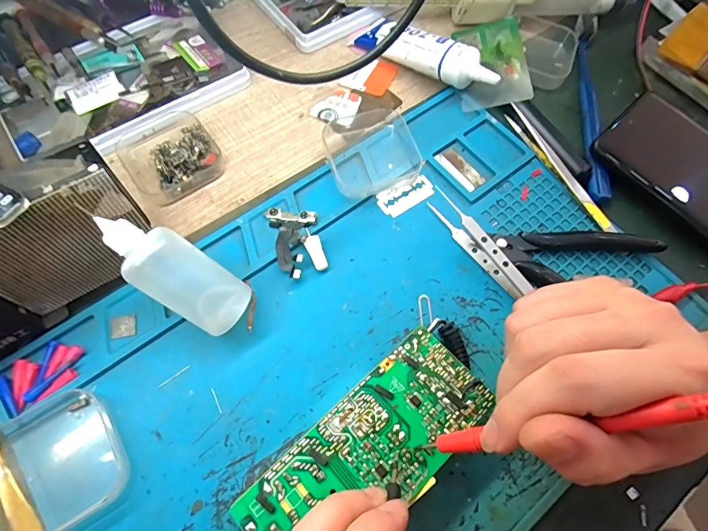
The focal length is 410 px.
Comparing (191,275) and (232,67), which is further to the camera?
(232,67)

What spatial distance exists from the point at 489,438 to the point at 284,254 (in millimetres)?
164

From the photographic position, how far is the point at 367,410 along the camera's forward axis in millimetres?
212

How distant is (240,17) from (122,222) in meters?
0.262

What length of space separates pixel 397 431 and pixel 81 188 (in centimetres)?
19.6

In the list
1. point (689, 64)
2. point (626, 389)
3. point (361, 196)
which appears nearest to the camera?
point (626, 389)

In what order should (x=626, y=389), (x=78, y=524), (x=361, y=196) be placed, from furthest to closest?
1. (x=361, y=196)
2. (x=78, y=524)
3. (x=626, y=389)

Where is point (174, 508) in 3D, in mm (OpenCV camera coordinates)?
(-93, 127, 214)

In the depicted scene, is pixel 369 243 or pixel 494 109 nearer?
pixel 369 243

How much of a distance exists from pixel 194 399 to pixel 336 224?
5.57 inches

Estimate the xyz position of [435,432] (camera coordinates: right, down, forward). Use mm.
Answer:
(41, 85, 207)

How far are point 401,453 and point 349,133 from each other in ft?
0.752

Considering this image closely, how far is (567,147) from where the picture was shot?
0.303 m

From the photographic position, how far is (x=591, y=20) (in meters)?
0.355

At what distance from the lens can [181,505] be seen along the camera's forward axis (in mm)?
214

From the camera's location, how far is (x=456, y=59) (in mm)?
307

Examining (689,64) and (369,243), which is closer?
(369,243)

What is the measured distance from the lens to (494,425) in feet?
0.530

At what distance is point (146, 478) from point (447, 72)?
0.332 metres

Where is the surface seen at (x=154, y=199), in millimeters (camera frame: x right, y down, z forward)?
(-143, -47, 293)

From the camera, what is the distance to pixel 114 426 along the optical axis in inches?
8.91

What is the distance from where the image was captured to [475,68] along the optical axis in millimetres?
309

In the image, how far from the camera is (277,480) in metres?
0.200
